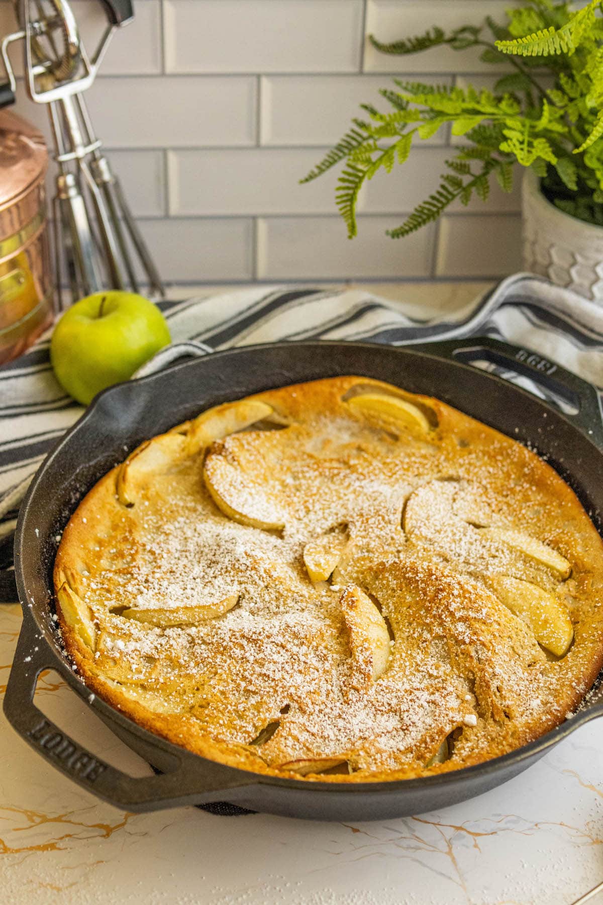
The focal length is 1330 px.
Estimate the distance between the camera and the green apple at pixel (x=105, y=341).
84.5cm
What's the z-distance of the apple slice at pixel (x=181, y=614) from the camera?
70.5cm
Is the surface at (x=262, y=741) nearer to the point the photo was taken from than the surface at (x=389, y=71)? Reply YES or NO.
YES
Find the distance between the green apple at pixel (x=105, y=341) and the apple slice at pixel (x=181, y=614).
21.8cm
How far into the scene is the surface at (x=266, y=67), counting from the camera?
92.5cm
